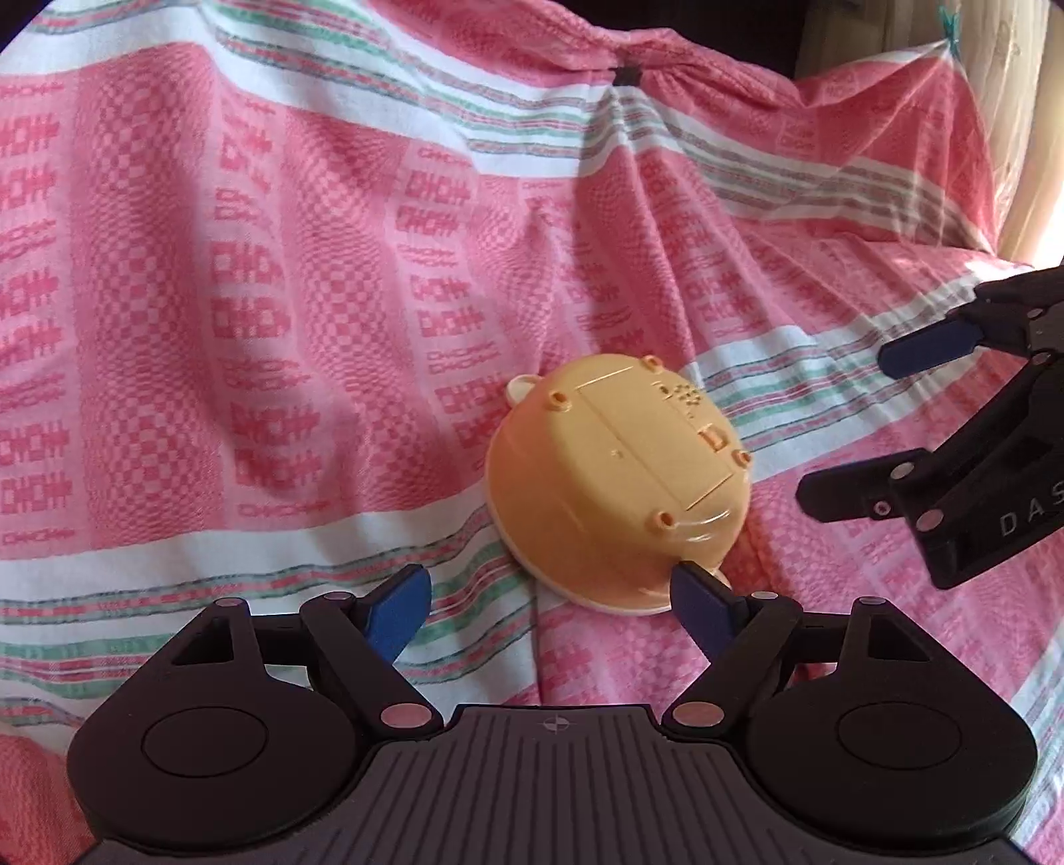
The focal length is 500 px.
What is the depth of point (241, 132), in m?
0.123
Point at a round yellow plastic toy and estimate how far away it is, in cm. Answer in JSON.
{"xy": [626, 476], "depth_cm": 15.7}
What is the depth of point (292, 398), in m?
0.153
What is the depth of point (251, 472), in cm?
15.0
